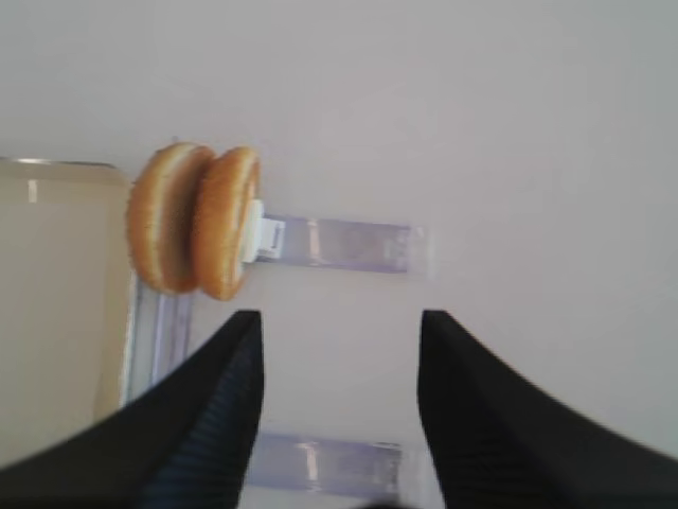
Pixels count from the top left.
The distance between the camera and the spot at pixel <569, 206> comes out to 348 mm.
In camera coordinates, the spot at pixel <610, 285> has a depth of 342 mm.
The distance between the lens and the spot at pixel <73, 410> is 359 mm.
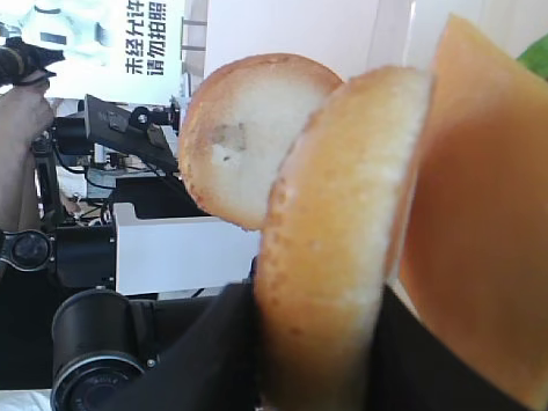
The distance between the camera and the spot at pixel <236, 78> comes out to 269 mm.
In camera coordinates, the spot at pixel <249, 160> has a depth of 284 mm.
The distance between the lens and the spot at pixel <6, 284> is 878 mm.
